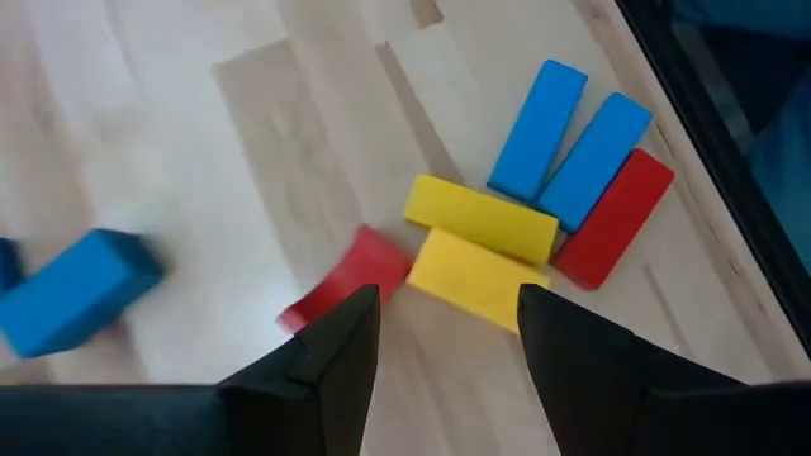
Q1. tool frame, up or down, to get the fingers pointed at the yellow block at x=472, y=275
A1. down

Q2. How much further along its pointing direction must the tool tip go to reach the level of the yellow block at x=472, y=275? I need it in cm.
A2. approximately 7.2 centimeters

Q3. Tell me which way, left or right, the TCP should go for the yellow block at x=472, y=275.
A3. right

